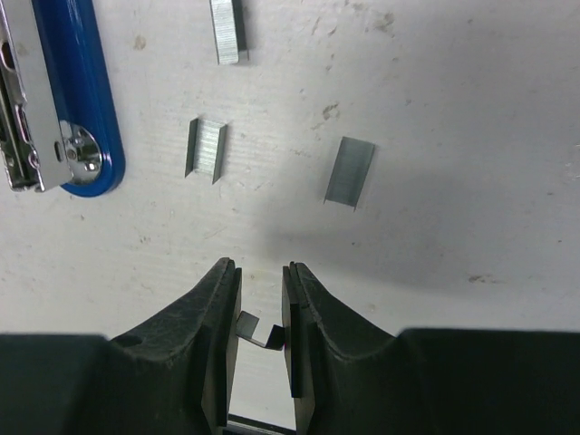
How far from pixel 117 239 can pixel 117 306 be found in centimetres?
4.3

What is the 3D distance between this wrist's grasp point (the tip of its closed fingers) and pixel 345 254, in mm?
41

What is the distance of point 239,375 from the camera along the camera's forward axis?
0.694 feet

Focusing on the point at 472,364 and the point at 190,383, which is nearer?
the point at 472,364

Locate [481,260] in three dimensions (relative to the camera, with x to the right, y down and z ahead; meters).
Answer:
(0.076, 0.017, 0.161)

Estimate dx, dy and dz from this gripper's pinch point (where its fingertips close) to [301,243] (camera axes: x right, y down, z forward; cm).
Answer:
(1.6, -0.7, 2.2)

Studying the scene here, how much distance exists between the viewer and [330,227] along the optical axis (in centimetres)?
16.6

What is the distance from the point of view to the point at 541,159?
0.14 metres

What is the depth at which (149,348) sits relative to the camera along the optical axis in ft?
0.21

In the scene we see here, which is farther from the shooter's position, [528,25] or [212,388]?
[528,25]

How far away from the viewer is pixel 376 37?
13.3 centimetres

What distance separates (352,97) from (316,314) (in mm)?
86

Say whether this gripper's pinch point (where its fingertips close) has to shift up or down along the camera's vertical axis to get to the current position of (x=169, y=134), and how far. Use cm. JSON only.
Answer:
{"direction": "up", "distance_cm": 5.2}

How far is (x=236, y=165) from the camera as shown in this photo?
161mm

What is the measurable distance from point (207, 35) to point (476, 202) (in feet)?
0.39

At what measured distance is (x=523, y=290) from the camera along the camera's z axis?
16.3cm

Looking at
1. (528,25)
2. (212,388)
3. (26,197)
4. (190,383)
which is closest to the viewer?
(190,383)

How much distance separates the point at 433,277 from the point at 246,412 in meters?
0.13

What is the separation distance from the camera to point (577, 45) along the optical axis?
0.13 m

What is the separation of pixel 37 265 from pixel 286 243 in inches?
5.50

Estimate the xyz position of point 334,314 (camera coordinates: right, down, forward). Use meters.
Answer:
(0.010, 0.022, 0.090)

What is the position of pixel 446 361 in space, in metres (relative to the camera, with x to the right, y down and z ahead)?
(0.013, 0.012, 0.033)

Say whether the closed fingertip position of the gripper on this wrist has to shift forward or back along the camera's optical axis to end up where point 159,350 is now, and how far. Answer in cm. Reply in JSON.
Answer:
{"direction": "back", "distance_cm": 8.6}

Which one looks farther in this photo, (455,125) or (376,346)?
(455,125)

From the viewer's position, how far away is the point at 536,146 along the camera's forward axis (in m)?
0.14

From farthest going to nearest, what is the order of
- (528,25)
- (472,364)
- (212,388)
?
1. (528,25)
2. (212,388)
3. (472,364)

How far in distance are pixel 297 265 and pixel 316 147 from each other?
4.7cm
